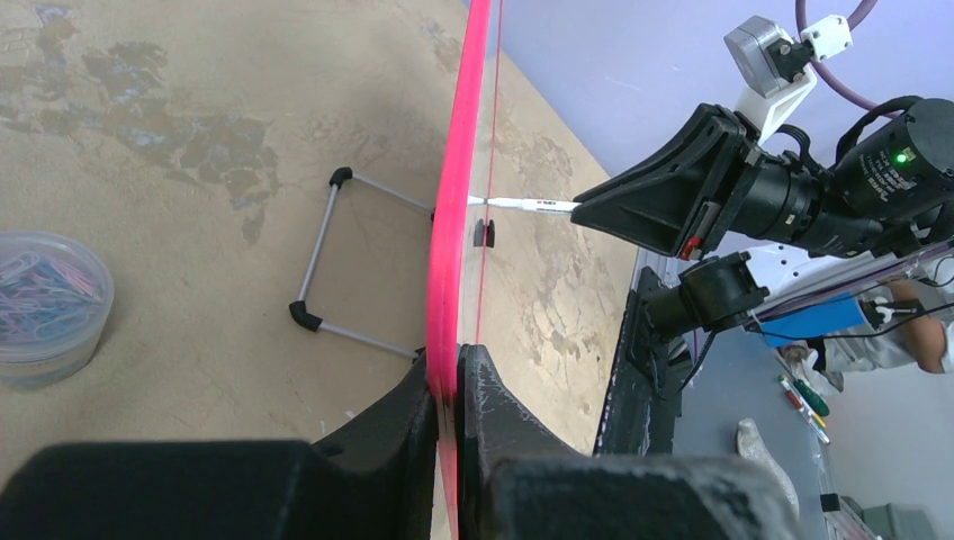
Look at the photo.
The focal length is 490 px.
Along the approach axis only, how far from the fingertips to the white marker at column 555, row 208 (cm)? 21
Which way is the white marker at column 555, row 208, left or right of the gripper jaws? right
